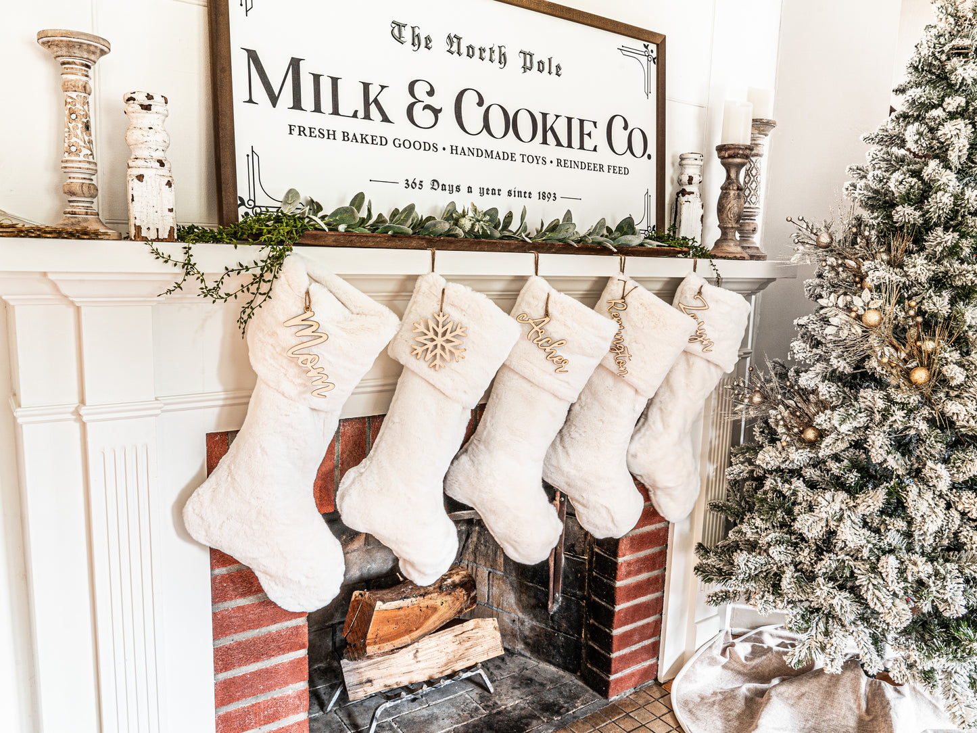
the ivory faux fur stocking @ <291, 436> observed depth (metres) ... 1.41
the wooden snowflake ornament @ <439, 339> distance from viewpoint (metres) ... 1.49
the carved wood pillar candle holder @ <78, 124> to the wooden snowflake ornament @ <439, 339> straight line (metres) ... 0.62
which nearer the carved wood pillar candle holder @ <78, 124> or the split log @ <424, 658> ... carved wood pillar candle holder
the stocking cuff @ <324, 317> to the ivory faux fur stocking @ <291, 436> dist (metres) ... 0.20
the stocking cuff @ <324, 317> camera range (metres) ... 1.37
pixel <612, 261> depth (from camera) (metres) ... 1.71
